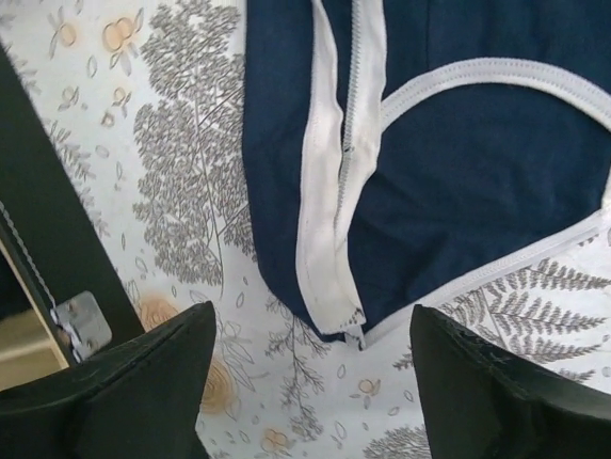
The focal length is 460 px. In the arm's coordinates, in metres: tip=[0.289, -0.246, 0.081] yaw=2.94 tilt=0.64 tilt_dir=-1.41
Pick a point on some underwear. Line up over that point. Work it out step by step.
Underwear: pixel (341, 310)
Spot straight below the gripper: (334, 282)
Gap right in the picture ≈ 0.003 m
Gap up in the picture ≈ -0.013 m
Picture right, in the arm's axes = (cos(yaw), sin(yaw)) = (cos(2.94), sin(2.94)) = (-0.980, 0.200)
Picture up, in the arm's axes = (-sin(yaw), cos(yaw)) = (-0.200, -0.980)
Move = gap right × picture right + gap up × picture up = 0.003 × (-0.980, 0.200) + (-0.013) × (-0.200, -0.980) = (0.000, 0.013) m
New position = tip + move = (0.289, -0.246) + (0.000, 0.013) = (0.289, -0.233) m
Distance to move = √(0.000² + 0.013²) = 0.013 m
Already lined up (within 0.02 m)? 0.013 < 0.02, so yes
